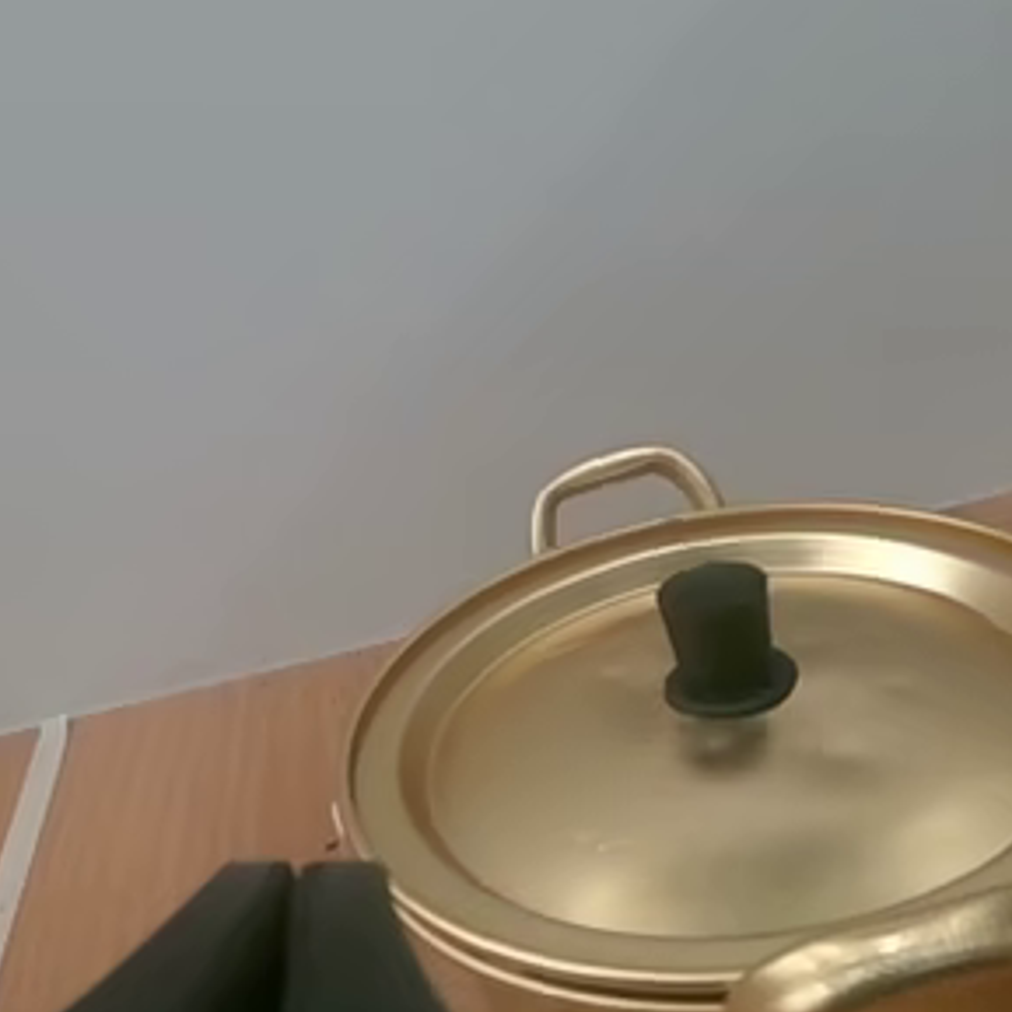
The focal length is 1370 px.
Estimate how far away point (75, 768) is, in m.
0.48
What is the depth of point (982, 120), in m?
0.44
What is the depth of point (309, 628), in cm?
50.6
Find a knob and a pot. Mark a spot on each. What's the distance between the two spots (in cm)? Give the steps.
Knob: pixel (730, 674), depth ≈ 28.0 cm
Pot: pixel (761, 796), depth ≈ 25.9 cm
Gap in the image plane ≈ 2.2 cm
Depth gap = 28.0 − 25.9 = 2.1 cm
Total distance = √(gap in the image plane² + depth gap²) = √(2.2² + 2.1²) = 3.0 cm
